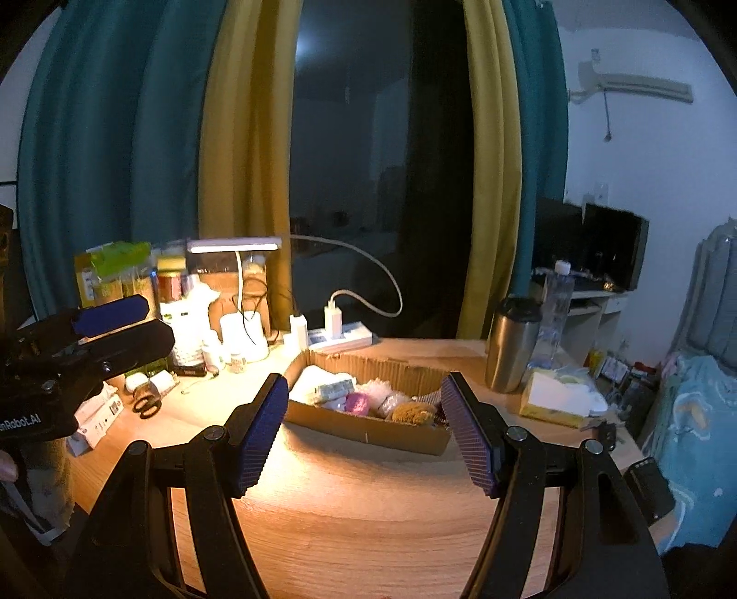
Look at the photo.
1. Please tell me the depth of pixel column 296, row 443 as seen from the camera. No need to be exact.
37 cm.
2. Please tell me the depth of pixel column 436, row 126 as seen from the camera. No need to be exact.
102 cm.
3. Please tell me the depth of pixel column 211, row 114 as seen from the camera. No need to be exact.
51 cm.
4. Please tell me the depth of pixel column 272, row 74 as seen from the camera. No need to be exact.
49 cm.
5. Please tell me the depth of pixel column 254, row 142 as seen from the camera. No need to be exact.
61 cm.
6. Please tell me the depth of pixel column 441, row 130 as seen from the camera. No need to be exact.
103 cm.
